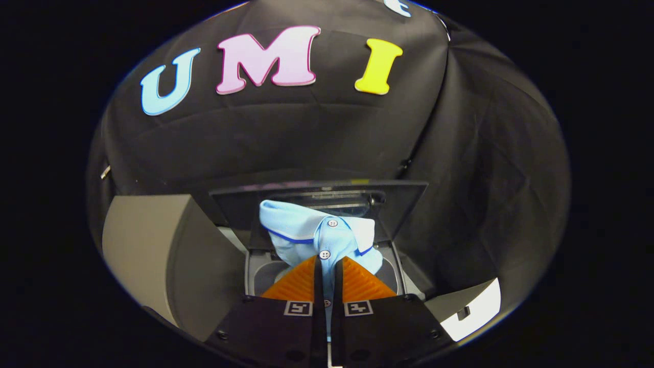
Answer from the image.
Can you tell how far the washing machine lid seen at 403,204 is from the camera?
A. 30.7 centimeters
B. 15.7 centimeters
A
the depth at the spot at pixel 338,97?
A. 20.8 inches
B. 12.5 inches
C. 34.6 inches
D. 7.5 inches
A
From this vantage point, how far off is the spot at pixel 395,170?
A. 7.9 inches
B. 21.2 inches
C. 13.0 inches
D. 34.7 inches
D
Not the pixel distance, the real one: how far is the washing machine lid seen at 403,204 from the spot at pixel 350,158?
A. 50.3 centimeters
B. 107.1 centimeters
A
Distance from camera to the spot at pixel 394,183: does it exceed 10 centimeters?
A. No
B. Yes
B
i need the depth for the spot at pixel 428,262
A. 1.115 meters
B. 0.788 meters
B
